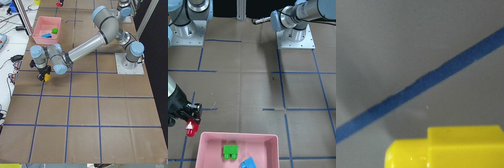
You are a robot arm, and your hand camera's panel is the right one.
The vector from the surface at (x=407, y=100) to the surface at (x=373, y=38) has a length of 0.050 m.
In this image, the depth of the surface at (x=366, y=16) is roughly 0.192 m.
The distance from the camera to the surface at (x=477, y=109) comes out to 0.194 m.
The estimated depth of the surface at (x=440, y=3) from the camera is 0.186 m.
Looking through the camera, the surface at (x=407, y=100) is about 0.198 m away.
